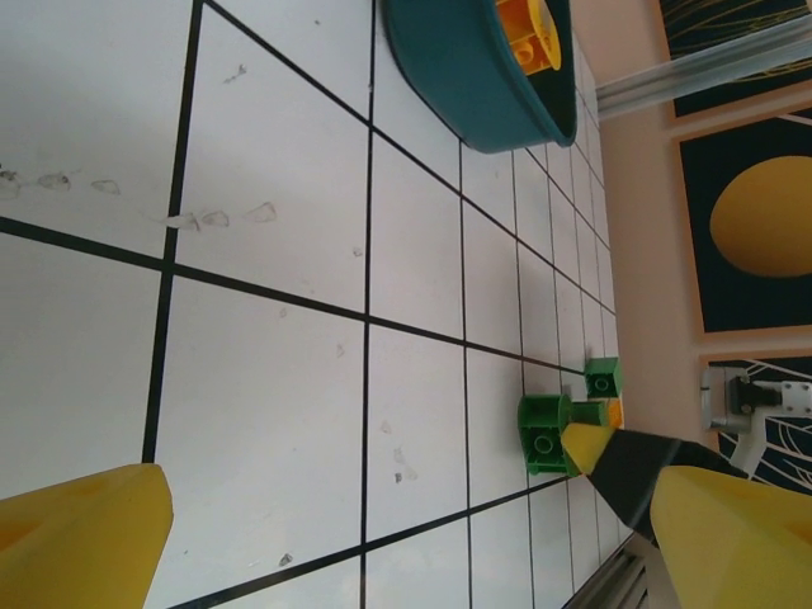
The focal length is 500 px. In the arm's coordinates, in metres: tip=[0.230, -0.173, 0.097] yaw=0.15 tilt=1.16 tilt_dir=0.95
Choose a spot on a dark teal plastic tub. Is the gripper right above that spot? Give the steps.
Dark teal plastic tub: pixel (449, 45)
Spot straight below the gripper: (143, 471)
Offset right in the image ~ 0.109 m
Offset up in the image ~ 0.206 m
Image right, in the arm's axes = (cos(yaw), sin(yaw)) = (cos(0.15), sin(0.15)) = (0.989, 0.149)
Image up, in the arm's axes = (-sin(yaw), cos(yaw)) = (-0.149, 0.989)
Move = offset right * image right + offset up * image up = 0.109 * (0.989, 0.149) + 0.206 * (-0.149, 0.989) = (0.077, 0.220) m
Target = tip + move = (0.230, -0.173) + (0.077, 0.220) = (0.307, 0.047) m
Distance to move = sqrt(0.077**2 + 0.220**2) = 0.233 m
Lined up (within 0.02 m)? 0.233 >= 0.02, so no
